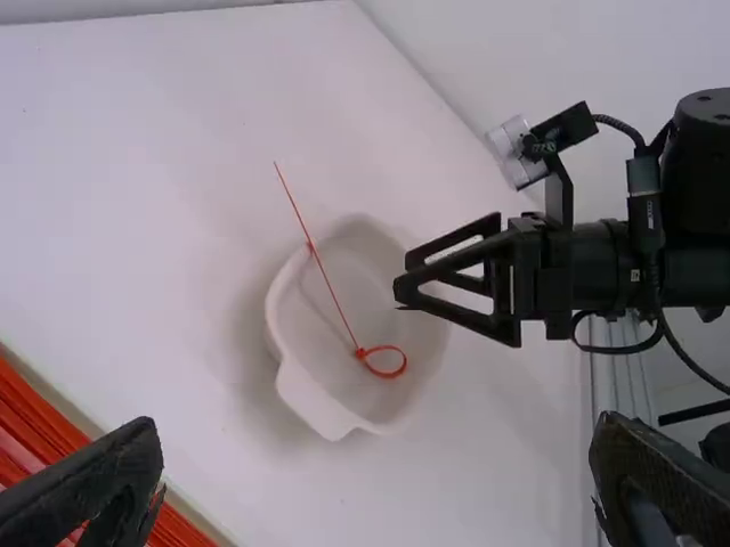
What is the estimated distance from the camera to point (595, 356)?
2.112 ft

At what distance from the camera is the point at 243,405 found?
28.9cm

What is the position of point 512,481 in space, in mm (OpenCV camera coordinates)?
(130, 193, 419)

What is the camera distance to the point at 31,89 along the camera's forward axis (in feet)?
1.01

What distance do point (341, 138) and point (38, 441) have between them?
429mm

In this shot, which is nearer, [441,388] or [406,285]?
[406,285]

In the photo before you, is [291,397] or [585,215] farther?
[585,215]

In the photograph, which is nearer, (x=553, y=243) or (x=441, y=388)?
(x=553, y=243)

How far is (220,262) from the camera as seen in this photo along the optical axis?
334mm

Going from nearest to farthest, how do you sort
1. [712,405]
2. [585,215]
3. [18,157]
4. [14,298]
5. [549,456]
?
[14,298]
[18,157]
[549,456]
[585,215]
[712,405]

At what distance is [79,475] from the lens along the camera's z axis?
6.9 cm

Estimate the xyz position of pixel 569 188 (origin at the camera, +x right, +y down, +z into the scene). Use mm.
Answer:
(113, -52, 257)

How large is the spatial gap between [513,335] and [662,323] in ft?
0.32

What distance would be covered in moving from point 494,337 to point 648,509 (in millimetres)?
179

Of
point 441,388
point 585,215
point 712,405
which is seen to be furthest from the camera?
point 712,405

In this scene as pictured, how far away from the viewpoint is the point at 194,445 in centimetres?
25.8

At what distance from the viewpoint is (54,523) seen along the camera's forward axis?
0.06 m

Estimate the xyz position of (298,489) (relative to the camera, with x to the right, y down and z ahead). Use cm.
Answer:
(-4.9, 13.6, 28.3)

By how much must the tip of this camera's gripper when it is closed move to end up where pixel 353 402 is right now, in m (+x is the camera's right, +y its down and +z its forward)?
(-0.017, 0.062, 0.248)

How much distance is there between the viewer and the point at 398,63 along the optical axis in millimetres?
797

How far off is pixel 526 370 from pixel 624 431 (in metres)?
0.48

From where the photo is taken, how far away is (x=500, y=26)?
0.77 meters

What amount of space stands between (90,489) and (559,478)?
19.64 inches

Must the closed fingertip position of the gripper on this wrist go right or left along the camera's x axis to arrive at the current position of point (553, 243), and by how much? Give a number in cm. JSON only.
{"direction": "right", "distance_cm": 9.7}

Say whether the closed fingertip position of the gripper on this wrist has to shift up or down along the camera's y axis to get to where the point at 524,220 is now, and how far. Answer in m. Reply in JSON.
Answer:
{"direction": "up", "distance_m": 0.072}

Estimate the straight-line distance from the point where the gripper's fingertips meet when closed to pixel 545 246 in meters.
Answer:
0.19

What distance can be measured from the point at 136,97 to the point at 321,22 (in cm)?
40.7
